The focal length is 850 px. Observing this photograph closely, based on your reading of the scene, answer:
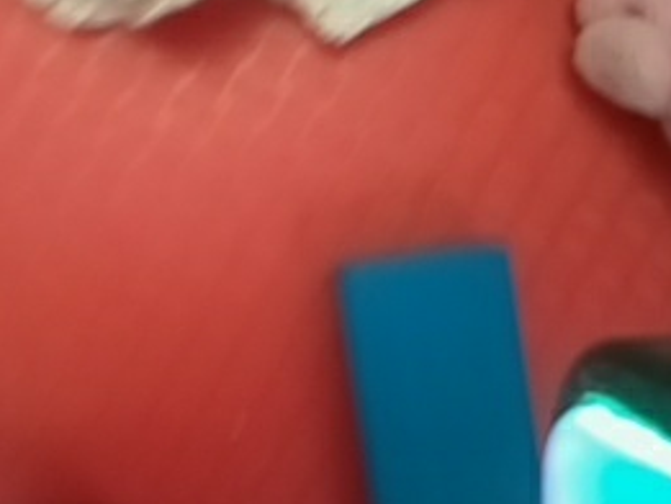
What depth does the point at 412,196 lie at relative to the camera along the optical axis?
15.7cm

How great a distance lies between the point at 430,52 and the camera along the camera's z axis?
15.6cm

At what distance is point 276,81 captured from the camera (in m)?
0.153

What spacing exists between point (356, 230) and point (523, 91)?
0.131 ft

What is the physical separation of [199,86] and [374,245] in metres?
0.043

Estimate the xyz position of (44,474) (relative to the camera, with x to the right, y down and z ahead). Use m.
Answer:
(-0.053, 0.041, 0.153)

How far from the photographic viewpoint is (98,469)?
15.4cm

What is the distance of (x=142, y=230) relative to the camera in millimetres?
152

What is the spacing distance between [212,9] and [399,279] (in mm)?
59

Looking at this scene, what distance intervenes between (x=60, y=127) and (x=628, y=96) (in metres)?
0.099

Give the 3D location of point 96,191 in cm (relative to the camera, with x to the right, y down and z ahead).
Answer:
(-4.3, -1.1, 15.1)

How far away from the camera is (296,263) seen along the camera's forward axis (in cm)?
15.5

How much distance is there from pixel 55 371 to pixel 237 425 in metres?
0.035

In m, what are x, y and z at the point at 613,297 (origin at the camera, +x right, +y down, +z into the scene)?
(0.051, 0.008, 0.162)

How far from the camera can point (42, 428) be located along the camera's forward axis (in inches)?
6.00

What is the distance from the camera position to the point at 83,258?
5.96 inches

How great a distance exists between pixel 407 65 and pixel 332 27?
0.061 feet

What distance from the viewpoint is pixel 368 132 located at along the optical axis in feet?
0.510
